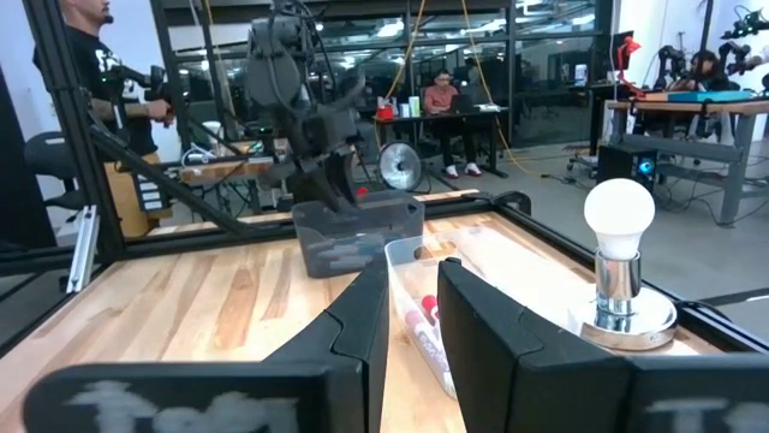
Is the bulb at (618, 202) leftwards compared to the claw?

no

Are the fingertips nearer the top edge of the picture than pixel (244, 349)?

yes

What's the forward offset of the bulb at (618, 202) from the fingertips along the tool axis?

approximately 0.243 m

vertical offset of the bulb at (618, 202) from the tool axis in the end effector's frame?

down: 0.061 m

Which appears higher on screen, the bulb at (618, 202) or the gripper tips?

the bulb at (618, 202)

